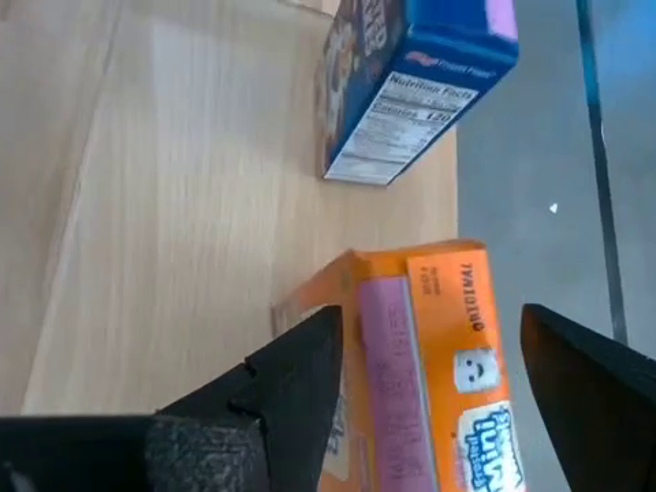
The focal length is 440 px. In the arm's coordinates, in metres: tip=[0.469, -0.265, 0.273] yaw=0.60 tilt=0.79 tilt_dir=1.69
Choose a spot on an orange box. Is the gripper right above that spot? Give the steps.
Orange box: at (414, 369)
Where the gripper would land: (438, 323)
Offset right in the picture ≈ -0.007 m
Offset up in the picture ≈ -0.011 m
Picture right, in the arm's axes = (cos(yaw), sin(yaw)) = (cos(0.60), sin(0.60)) = (0.825, 0.565)
Picture up, in the arm's axes = (-sin(yaw), cos(yaw)) = (-0.565, 0.825)
Move = offset right × picture right + offset up × picture up = -0.007 × (0.825, 0.565) + (-0.011) × (-0.565, 0.825) = (0.000, -0.013) m
New position = tip + move = (0.469, -0.265) + (0.000, -0.013) = (0.469, -0.278) m
Distance to move = √(0.000² + (-0.013)²) = 0.013 m
Lined up (within 0.02 m)? 0.013 < 0.02, so yes
